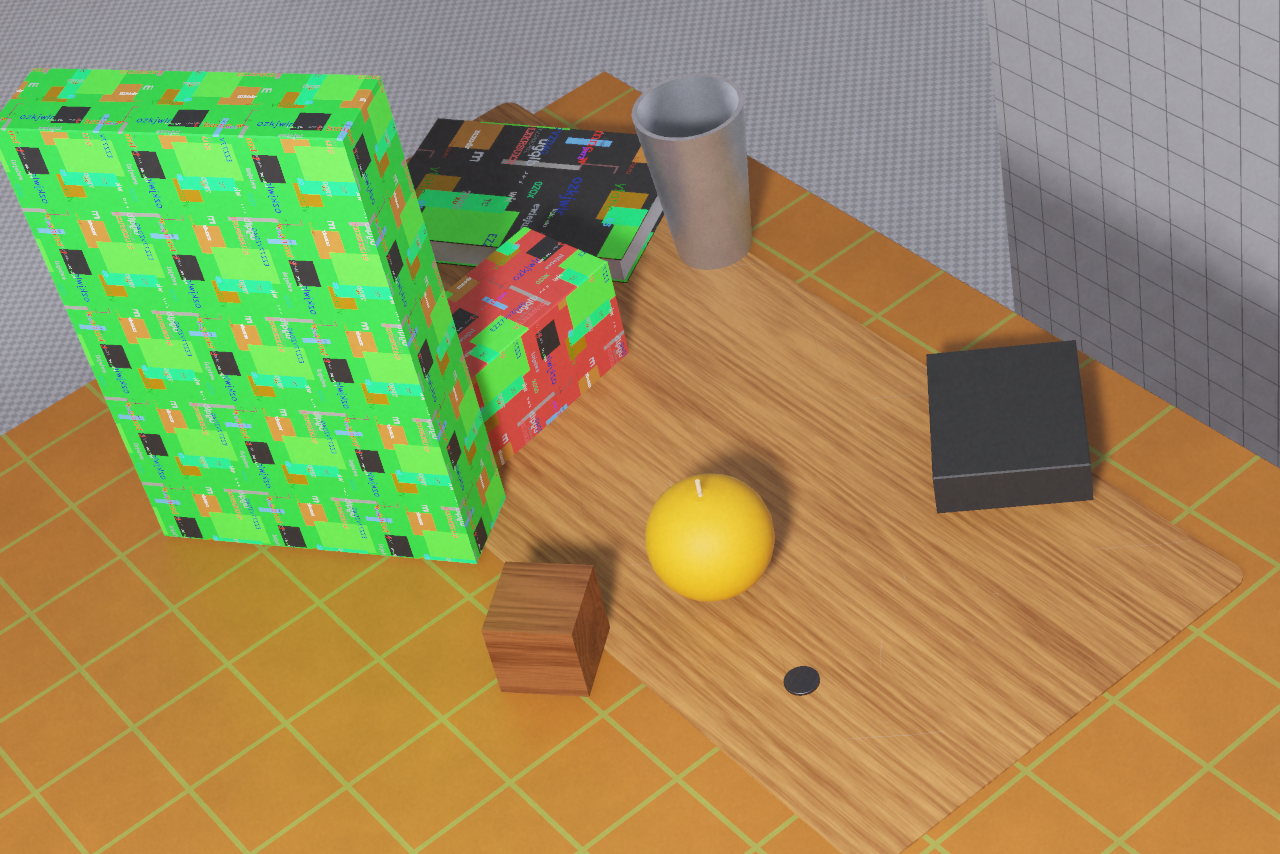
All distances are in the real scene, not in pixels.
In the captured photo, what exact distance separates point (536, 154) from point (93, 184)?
1.376 feet

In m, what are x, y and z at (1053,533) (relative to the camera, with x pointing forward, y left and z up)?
(1.268, -0.216, -0.056)

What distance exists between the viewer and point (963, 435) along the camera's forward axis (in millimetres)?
1293

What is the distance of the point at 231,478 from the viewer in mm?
1332

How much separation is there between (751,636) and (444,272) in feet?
1.255

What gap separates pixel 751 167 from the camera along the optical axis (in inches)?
60.90

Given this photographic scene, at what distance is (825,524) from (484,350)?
21.3 cm

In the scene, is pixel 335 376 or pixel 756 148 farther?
pixel 756 148

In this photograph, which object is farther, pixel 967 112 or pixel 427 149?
pixel 967 112

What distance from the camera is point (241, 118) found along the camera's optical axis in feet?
3.806

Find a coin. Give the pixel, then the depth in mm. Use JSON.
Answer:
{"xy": [801, 680], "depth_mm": 1221}

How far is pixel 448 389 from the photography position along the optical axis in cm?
127.1

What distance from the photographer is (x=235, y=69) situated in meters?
3.404

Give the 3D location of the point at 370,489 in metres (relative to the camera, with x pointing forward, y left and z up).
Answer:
(1.305, 0.145, -0.034)

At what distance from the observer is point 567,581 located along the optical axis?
1.237m

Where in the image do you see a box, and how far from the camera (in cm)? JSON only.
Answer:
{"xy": [534, 334], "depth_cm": 135.9}

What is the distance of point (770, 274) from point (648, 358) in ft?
0.319

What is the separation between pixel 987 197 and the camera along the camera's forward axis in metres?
2.904

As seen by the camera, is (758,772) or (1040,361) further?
(1040,361)
